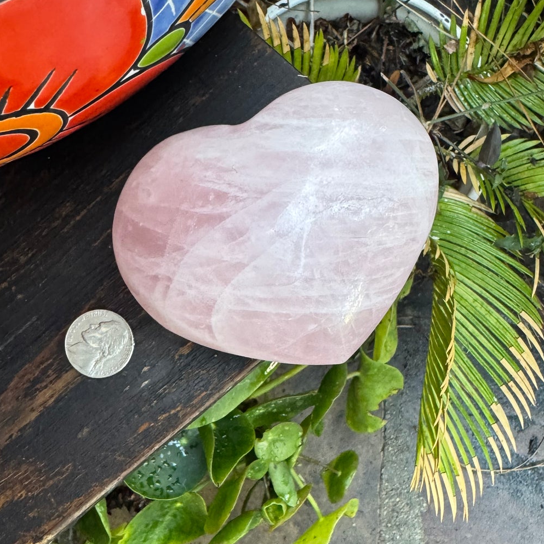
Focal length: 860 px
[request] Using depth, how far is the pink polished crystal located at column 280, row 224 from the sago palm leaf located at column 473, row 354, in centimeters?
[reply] 15.8 cm
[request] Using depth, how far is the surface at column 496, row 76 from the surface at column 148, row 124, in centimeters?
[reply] 18.1 cm
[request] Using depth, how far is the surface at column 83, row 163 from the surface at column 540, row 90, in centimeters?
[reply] 22.8 cm
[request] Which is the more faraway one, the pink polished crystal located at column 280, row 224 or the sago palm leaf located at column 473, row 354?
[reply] The sago palm leaf
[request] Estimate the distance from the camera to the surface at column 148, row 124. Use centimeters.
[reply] 34.0 cm
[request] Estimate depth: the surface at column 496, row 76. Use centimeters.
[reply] 42.1 cm
